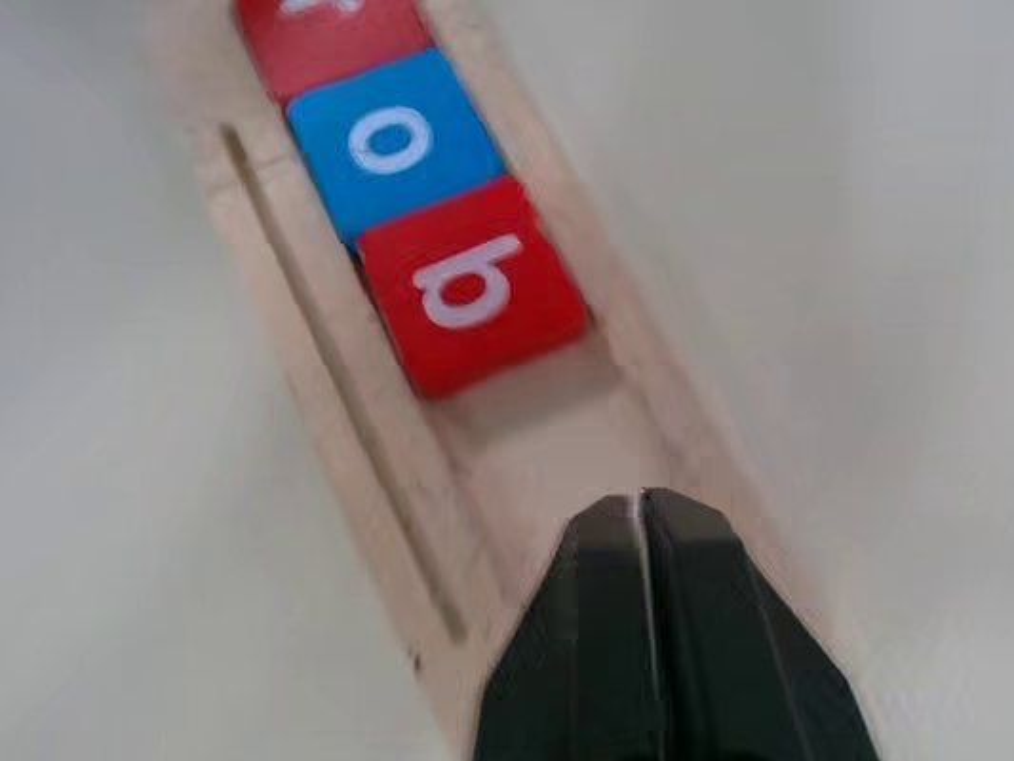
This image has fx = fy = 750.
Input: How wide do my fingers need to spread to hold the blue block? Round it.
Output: 3 cm
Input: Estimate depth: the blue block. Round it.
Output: 13 cm
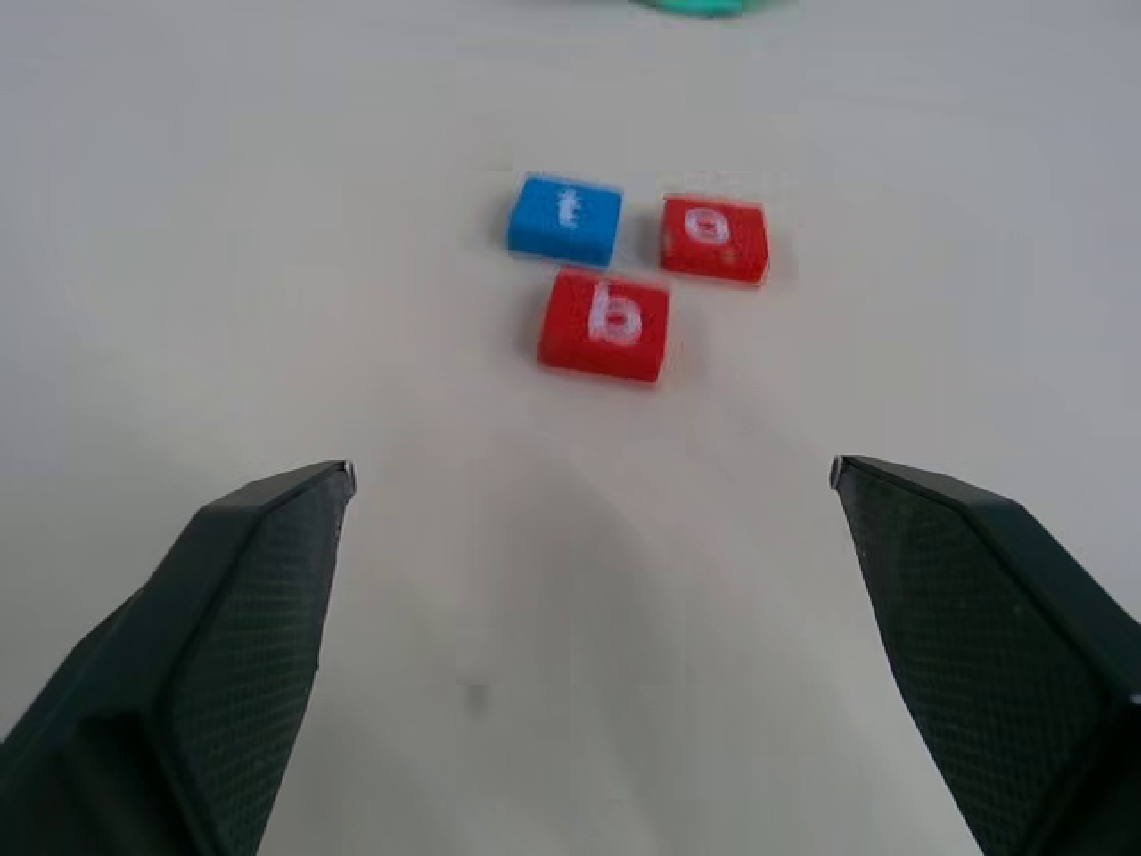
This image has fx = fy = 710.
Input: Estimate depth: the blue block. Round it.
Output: 21 cm
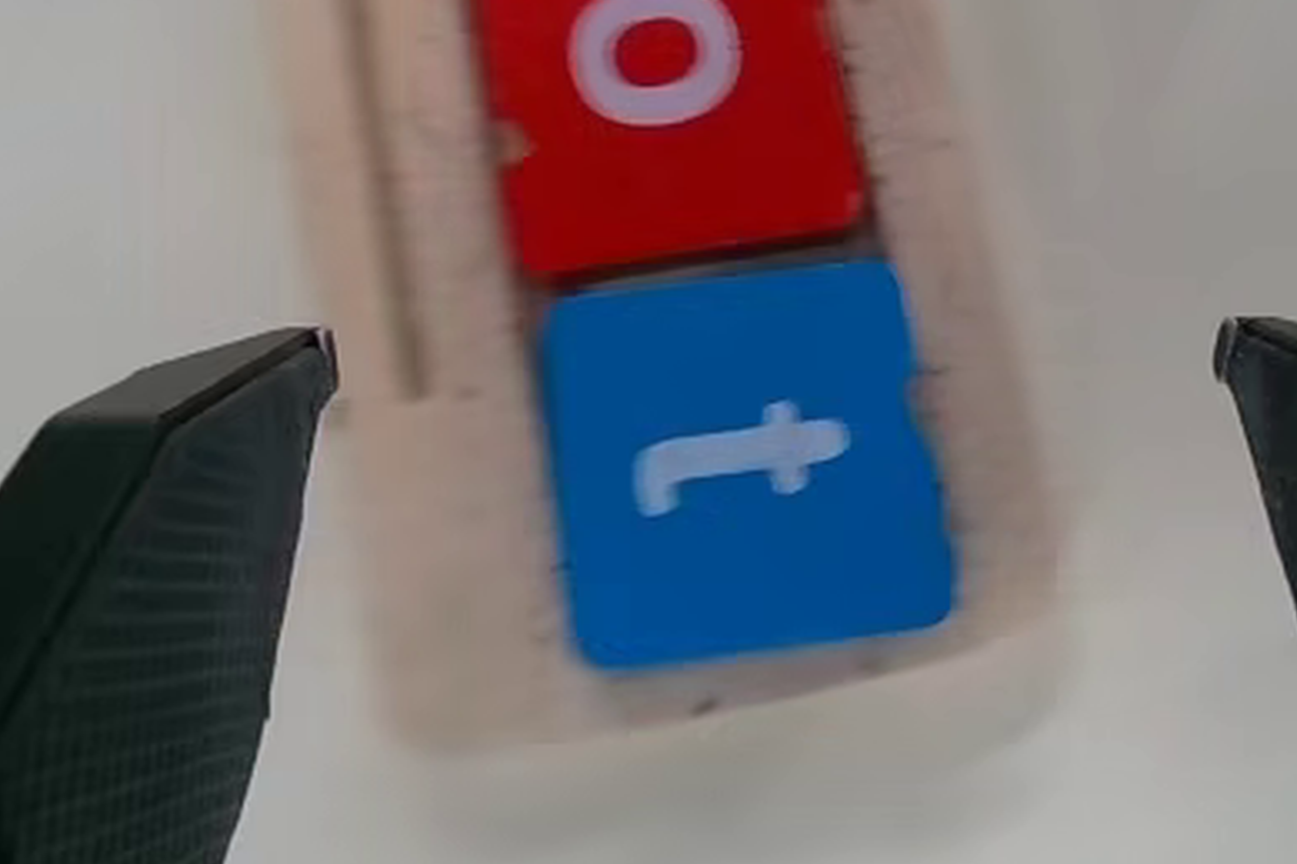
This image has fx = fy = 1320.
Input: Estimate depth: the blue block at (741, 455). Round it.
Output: 11 cm
